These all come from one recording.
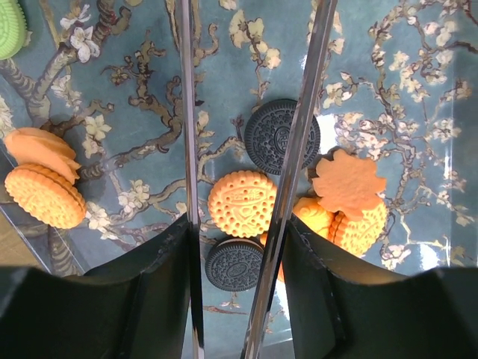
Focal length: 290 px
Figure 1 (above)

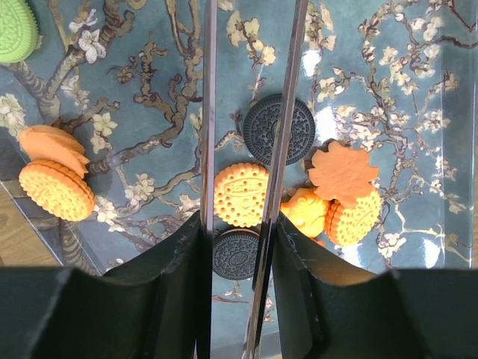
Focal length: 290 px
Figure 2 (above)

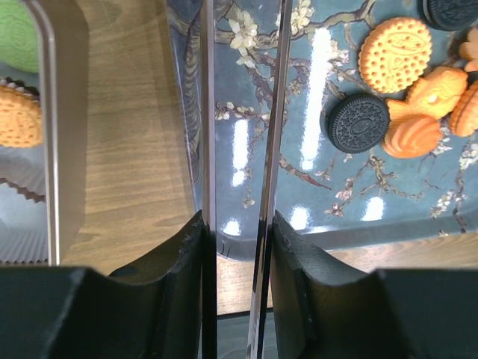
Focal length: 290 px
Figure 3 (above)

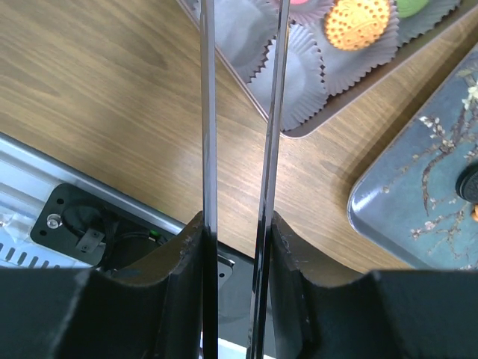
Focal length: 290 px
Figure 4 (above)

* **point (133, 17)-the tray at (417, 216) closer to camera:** point (133, 17)
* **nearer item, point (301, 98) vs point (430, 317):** point (430, 317)
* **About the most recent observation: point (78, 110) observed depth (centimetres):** 24.7
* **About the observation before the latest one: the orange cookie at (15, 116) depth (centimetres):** 17.4
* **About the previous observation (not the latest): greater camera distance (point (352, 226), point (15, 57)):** point (352, 226)
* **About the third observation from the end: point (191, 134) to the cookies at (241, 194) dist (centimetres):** 5.3
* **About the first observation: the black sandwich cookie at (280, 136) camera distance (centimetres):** 17.3
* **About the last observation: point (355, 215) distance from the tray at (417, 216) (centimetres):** 8.3
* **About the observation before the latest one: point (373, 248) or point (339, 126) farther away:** point (373, 248)
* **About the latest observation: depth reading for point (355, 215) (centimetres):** 32.6
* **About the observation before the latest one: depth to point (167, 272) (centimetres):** 7.3
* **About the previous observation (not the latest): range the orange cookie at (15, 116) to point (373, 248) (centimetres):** 32.8
